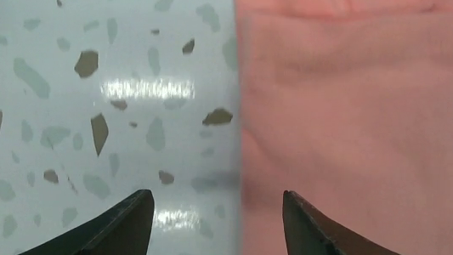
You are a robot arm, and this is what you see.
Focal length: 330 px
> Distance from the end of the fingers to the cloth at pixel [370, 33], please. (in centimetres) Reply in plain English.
The cloth at pixel [370, 33] sits 12.4 centimeters from the gripper's fingertips.
